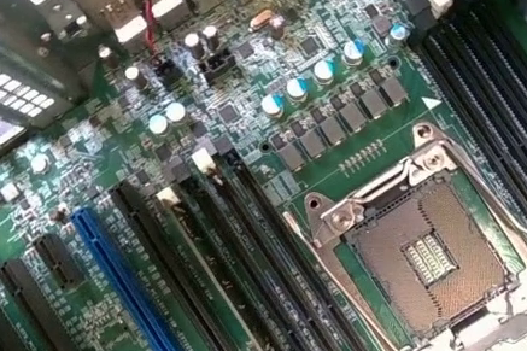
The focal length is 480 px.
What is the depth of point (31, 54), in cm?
17.8
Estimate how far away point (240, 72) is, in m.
0.21
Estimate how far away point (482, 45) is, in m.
0.20
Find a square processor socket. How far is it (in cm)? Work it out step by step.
Position in the image: (438, 269)
Opposite edges: (392, 203), (466, 315)
Size in the image = √((466 − 392)² + (315 − 203)²) = 134 px
True size ≈ 5.8 cm
Distance = focal length × true size ÷ size in the image = 480 × 5.8 ÷ 134 = 20.8 cm
